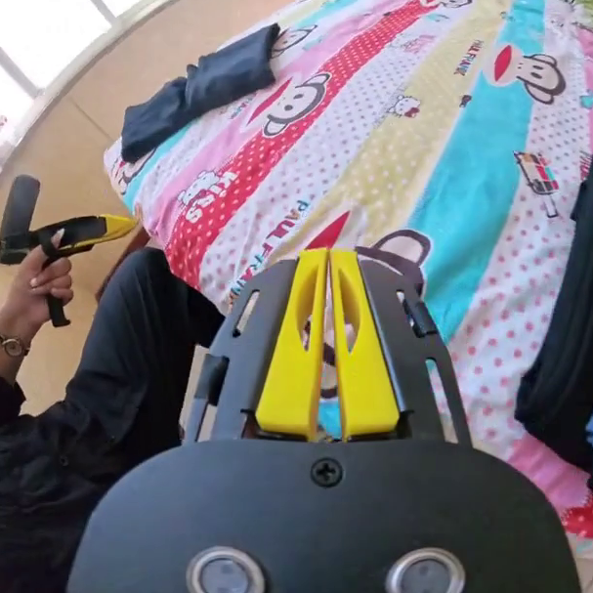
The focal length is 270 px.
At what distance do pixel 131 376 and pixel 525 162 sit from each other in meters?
0.703

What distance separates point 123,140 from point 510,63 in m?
1.015

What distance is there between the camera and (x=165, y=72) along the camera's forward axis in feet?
3.406

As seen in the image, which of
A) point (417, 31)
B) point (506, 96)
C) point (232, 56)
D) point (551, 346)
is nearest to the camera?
point (551, 346)

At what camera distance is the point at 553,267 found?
0.753 feet

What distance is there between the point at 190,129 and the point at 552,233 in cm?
77.8

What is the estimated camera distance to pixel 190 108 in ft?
1.897

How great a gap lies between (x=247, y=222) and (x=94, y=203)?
137.2 cm

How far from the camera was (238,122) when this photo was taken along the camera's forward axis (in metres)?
0.526

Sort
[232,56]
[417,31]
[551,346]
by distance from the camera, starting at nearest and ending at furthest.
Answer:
[551,346] → [417,31] → [232,56]

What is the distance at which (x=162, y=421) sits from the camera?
421mm

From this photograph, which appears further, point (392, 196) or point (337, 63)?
point (337, 63)

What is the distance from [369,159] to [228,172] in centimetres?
25.9

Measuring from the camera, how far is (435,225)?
29.5 centimetres

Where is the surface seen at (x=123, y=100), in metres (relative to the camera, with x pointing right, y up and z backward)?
(-0.909, 0.940, -0.995)

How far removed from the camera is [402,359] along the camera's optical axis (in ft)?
0.240

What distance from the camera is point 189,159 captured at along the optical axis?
0.532 m

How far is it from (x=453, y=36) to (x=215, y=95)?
631mm

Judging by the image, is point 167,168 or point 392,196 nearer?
point 392,196

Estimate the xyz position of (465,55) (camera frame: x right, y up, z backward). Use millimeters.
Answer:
(358, 513, -362)

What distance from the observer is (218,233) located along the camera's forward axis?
1.346 feet

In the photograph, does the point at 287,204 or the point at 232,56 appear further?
the point at 232,56

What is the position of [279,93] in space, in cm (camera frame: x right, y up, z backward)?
(-4.9, 46.7, -52.3)
